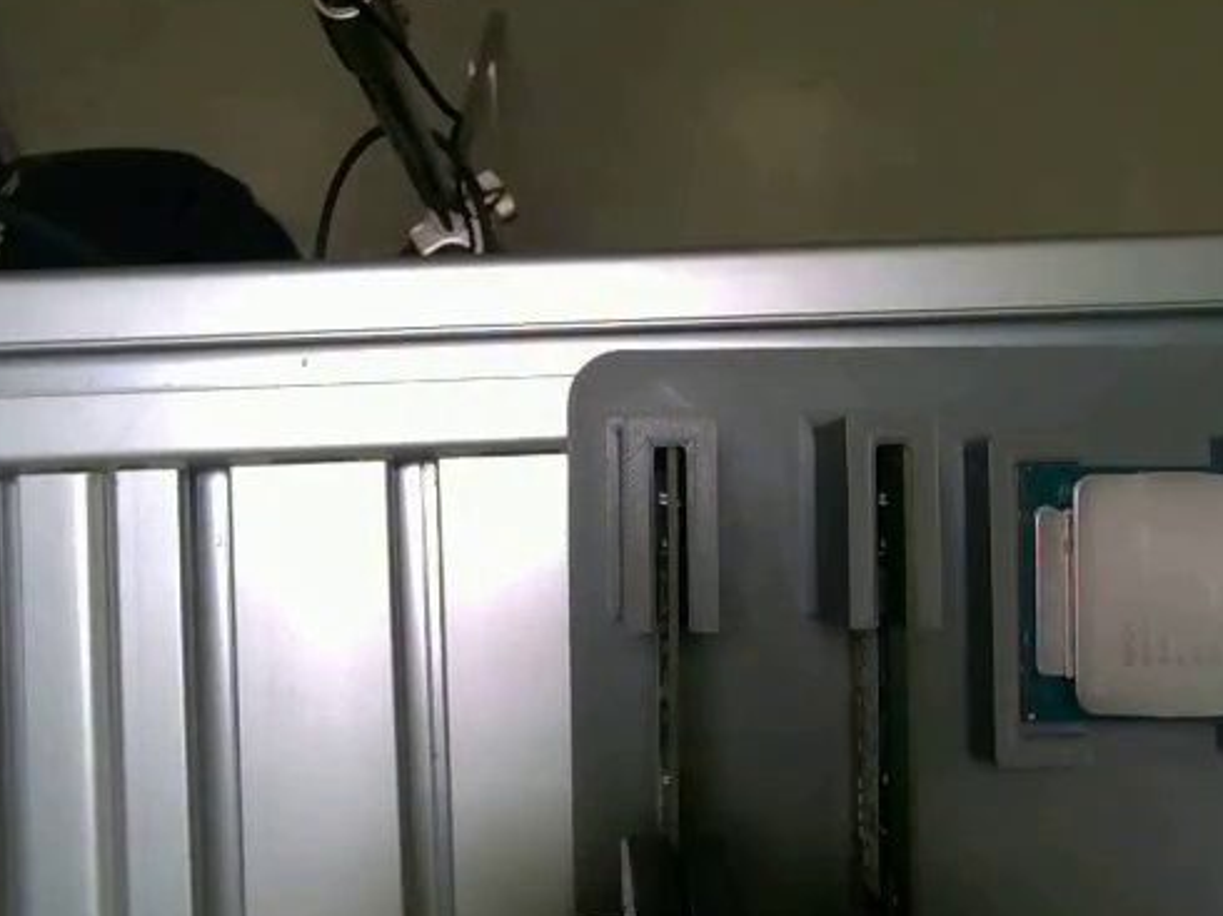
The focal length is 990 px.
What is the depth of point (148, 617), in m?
0.186
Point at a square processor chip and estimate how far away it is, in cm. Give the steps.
Pixel: (1174, 575)
Endpoints: (1169, 471), (1172, 718)
Apparent span = √((1172 - 1169)² + (718 - 471)²) = 247 px
Physical span ≈ 4.2 cm
Depth = focal length · physical span / apparent span = 990 · 4.2 / 247 = 16.8 cm
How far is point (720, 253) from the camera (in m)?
0.190
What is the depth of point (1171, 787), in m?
0.179
